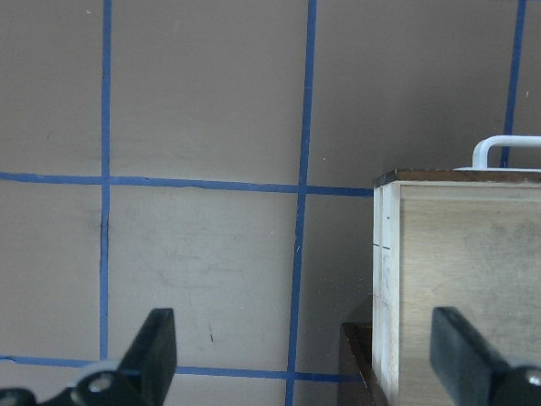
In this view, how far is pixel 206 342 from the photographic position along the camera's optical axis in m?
0.532

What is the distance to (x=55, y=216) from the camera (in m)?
0.521

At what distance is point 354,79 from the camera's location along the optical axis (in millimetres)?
502

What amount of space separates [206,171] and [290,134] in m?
0.108

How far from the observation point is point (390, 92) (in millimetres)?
503

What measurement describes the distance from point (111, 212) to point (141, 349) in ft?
1.428

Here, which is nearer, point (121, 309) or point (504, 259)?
point (504, 259)

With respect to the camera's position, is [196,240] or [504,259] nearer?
[504,259]

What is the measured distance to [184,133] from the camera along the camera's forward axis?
51.0cm

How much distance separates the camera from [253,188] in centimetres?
51.5

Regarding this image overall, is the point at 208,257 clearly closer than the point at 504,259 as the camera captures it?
No

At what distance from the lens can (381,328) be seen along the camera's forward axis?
1.295 feet

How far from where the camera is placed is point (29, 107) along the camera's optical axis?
0.510m

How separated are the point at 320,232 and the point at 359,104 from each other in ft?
0.521

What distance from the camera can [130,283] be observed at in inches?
20.75

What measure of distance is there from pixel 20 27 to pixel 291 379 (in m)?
0.535

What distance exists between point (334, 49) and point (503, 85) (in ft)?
0.669

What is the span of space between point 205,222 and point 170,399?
23.1 centimetres

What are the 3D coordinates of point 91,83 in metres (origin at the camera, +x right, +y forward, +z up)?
(-0.211, 0.506, 0.141)

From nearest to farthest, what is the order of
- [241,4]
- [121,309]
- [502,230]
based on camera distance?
[502,230], [241,4], [121,309]

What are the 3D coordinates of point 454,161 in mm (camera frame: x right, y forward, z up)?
(220, 509, 50)

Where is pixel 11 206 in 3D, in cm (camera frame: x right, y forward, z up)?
(-31.6, 52.1, -0.4)

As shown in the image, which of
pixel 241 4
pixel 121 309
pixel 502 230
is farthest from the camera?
pixel 121 309
